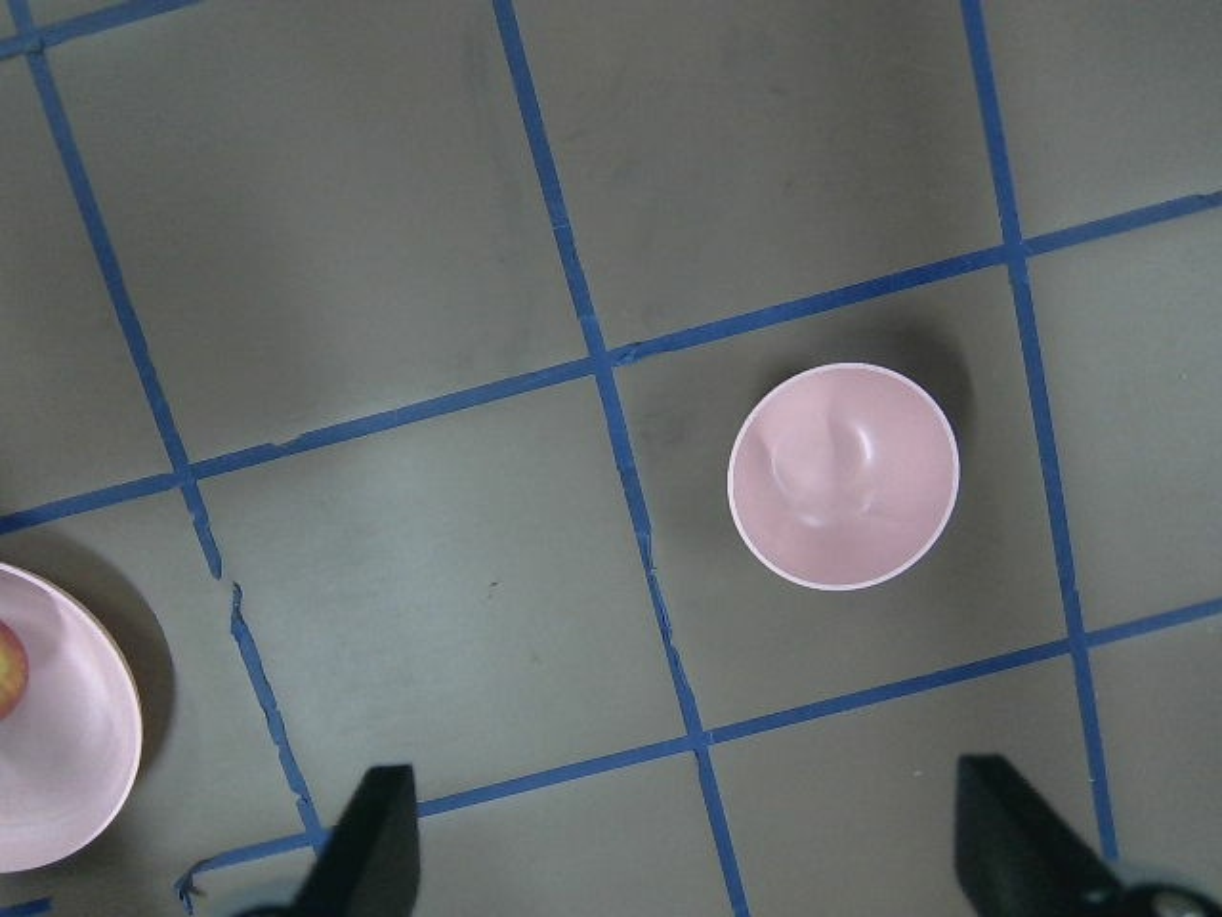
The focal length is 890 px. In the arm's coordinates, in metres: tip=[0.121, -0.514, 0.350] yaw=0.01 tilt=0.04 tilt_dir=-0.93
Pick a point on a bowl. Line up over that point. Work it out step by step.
Bowl: pixel (842, 486)
Where the gripper would land: (626, 479)
Offset right in the image ≈ 0.124 m
Offset up in the image ≈ -0.007 m
Image right, in the arm's axes = (cos(yaw), sin(yaw)) = (cos(0.01), sin(0.01)) = (1.000, 0.010)
Image up, in the arm's axes = (-sin(yaw), cos(yaw)) = (-0.010, 1.000)
Move = offset right * image right + offset up * image up = 0.124 * (1.000, 0.010) + (-0.007) * (-0.010, 1.000) = (0.124, -0.006) m
New position = tip + move = (0.121, -0.514) + (0.124, -0.006) = (0.245, -0.520) m
Distance to move = sqrt(0.124^2 + (-0.006)^2) = 0.124 m
Already lined up (within 0.02 m)? 0.124 >= 0.02, so no
